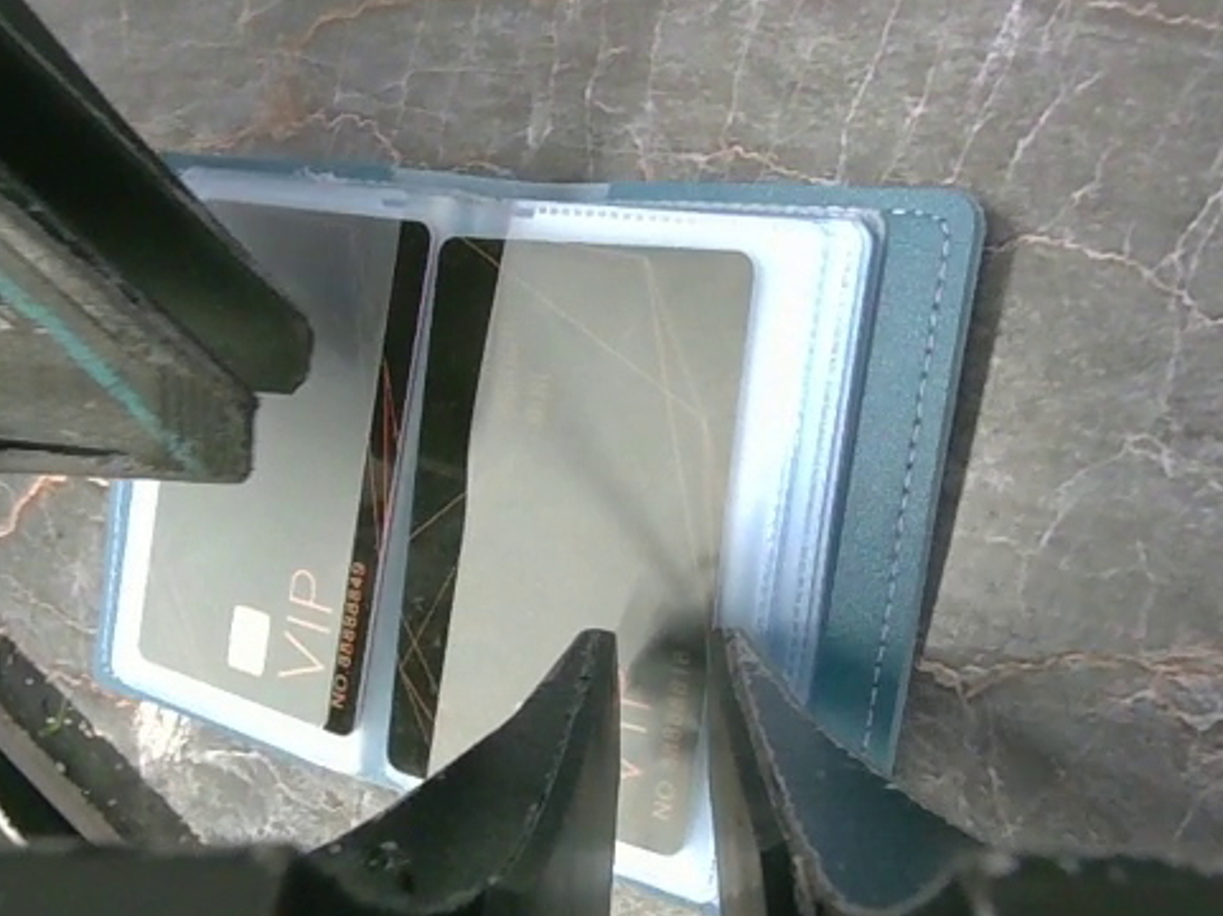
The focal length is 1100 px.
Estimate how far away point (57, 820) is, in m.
0.248
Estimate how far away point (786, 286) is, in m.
0.146
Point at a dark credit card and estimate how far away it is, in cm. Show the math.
Location: (263, 566)
Edges: (240, 695), (322, 213)
Apparent span = sqrt((322 - 240)^2 + (695 - 213)^2) = 489 px
Actual span ≈ 8.8 cm
Distance = focal length * actual span / apparent span = 1100 * 8.8 / 489 = 19.8 cm
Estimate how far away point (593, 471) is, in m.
0.162
